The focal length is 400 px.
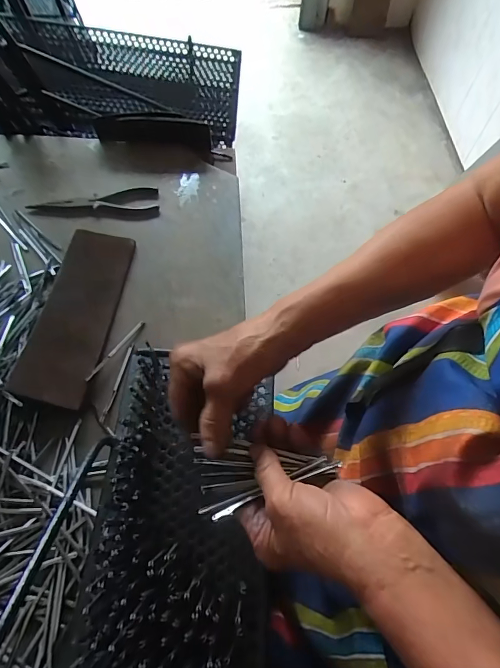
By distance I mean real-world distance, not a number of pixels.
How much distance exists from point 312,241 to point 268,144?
49.6 cm

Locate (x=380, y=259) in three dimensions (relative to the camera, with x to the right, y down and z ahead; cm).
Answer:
(10.5, -6.0, 32.3)

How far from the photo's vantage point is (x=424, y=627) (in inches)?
8.47

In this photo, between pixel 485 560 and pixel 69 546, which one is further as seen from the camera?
pixel 69 546

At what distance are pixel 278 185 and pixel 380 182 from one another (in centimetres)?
35.3

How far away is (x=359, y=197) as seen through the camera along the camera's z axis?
1.352 metres

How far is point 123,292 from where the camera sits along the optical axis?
0.537 m

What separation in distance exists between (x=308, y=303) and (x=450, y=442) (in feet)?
0.450

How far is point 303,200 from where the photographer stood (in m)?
1.321

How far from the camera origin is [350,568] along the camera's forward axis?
0.236 m

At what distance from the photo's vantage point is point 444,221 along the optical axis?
1.061 ft

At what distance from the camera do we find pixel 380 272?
12.68 inches

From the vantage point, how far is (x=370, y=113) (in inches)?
60.57

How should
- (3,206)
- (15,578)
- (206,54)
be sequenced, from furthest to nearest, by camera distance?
(206,54) → (3,206) → (15,578)

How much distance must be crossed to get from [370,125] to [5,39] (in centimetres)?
131.1

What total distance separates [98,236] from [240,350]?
0.371 m

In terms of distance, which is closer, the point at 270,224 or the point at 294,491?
the point at 294,491

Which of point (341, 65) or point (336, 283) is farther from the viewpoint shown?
point (341, 65)

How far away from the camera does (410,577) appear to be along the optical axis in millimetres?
231

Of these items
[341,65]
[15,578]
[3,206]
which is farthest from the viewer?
[341,65]

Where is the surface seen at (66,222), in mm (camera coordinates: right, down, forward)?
(-272, -164, 591)

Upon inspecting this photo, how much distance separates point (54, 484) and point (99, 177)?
1.489 ft

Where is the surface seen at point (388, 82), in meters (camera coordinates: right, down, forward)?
(0.572, -1.036, 1.648)
